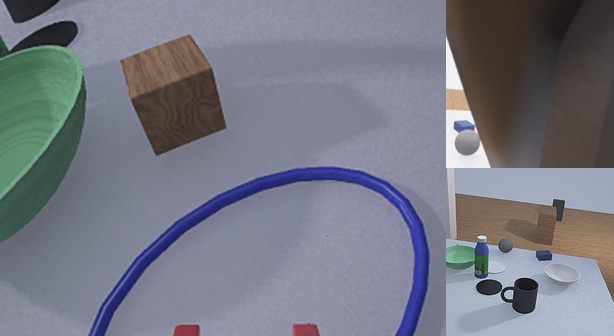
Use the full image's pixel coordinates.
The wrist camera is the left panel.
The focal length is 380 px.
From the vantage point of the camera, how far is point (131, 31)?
0.306 meters

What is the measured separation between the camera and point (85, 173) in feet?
0.665

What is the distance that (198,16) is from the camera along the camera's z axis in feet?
0.986

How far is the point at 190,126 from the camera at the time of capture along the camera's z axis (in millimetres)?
194

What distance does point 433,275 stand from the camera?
0.130 m

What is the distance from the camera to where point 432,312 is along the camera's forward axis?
0.120 m

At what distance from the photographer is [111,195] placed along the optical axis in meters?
0.189

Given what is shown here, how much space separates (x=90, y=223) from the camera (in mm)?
179

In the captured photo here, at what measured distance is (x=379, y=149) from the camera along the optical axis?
0.176 m

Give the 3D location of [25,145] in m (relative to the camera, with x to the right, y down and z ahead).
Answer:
(-0.132, -0.017, 0.227)

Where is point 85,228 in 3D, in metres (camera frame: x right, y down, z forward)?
(-0.069, 0.029, 0.178)

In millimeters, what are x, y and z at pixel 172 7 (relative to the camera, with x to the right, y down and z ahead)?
(-48, -147, 323)
